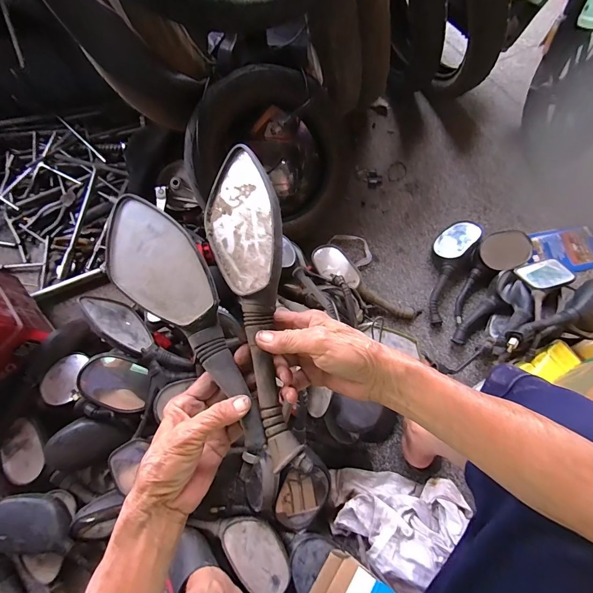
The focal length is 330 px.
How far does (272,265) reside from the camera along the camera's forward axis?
301 millimetres

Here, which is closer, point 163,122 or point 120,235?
point 120,235

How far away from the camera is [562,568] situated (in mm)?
268

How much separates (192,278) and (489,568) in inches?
14.96

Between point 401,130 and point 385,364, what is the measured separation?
1.020 m

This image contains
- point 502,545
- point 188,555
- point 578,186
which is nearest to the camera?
point 502,545

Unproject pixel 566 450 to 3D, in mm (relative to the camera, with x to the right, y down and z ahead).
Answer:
(184, 104, 227)

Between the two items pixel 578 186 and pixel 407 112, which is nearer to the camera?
pixel 578 186

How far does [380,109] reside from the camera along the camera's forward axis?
1092 mm

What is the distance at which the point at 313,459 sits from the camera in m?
0.621

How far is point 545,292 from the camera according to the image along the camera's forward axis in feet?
2.318

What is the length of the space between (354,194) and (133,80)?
1.930ft

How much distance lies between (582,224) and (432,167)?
1.408ft

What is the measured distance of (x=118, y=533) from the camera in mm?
263

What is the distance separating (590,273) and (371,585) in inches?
35.31

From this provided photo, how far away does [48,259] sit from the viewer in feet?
2.813

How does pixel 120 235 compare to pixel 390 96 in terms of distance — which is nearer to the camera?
pixel 120 235

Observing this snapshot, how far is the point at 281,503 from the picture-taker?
937 millimetres

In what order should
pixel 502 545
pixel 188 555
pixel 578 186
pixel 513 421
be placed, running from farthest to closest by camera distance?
pixel 578 186 > pixel 188 555 > pixel 502 545 > pixel 513 421

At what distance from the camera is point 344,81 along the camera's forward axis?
74.9cm

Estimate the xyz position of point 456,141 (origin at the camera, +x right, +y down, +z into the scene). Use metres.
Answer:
(0.512, -0.497, 1.068)

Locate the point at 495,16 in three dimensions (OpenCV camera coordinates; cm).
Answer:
(44.4, -62.3, 74.3)

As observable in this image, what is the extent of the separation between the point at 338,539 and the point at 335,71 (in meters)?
0.956
